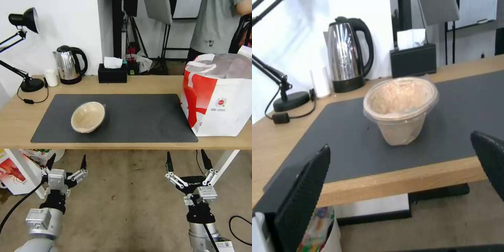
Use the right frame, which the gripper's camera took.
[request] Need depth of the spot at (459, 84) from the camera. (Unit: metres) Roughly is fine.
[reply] 0.57
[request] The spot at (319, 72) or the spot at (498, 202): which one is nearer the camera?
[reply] spot at (319, 72)
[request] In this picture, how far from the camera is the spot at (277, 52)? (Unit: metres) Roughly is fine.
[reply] 0.90
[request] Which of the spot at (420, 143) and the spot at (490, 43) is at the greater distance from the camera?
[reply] spot at (490, 43)
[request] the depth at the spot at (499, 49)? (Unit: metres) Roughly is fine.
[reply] 1.26
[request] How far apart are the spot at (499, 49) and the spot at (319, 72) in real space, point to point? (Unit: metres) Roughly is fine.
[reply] 1.32
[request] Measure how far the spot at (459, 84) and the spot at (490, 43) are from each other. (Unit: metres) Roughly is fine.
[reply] 3.06
